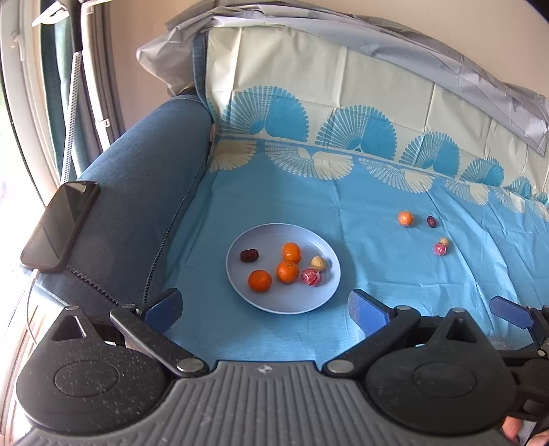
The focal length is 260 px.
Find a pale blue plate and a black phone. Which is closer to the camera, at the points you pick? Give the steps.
Pale blue plate: at (296, 297), depth ≈ 40.8 cm
Black phone: at (48, 246), depth ≈ 23.1 cm
Compare the depths: 23.1 < 40.8
Closer to the camera: black phone
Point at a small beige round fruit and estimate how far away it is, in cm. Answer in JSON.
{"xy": [317, 262], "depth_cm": 44.5}
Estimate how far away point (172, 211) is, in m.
0.47
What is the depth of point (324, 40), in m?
0.57
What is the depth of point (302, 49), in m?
0.59
